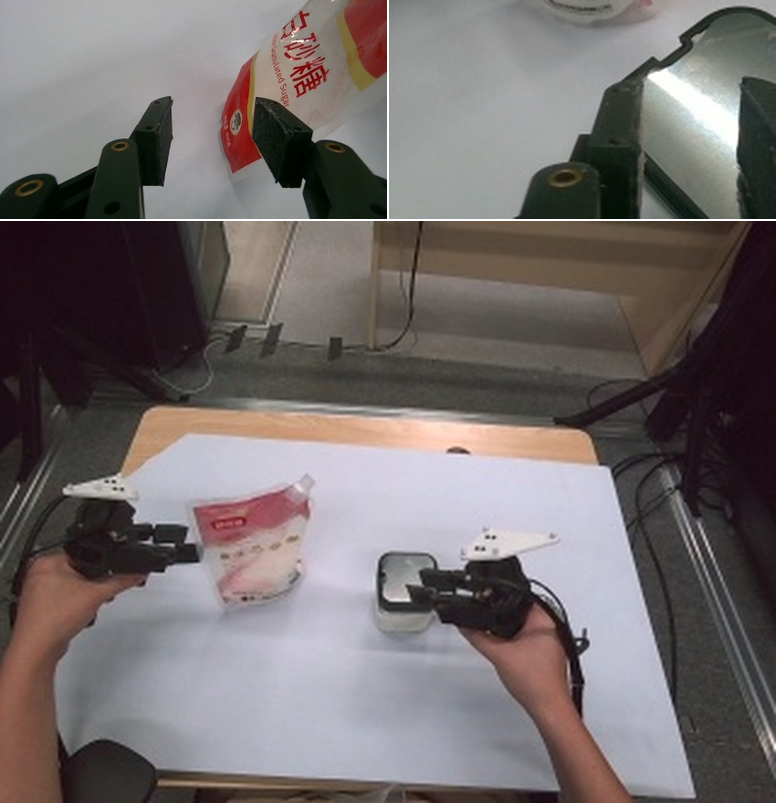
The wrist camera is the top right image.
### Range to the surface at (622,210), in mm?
about 81 millimetres

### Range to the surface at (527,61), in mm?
about 304 millimetres

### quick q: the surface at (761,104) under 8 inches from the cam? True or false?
true

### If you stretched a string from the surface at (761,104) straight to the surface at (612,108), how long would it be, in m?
about 0.034 metres

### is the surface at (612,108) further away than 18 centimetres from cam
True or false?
false

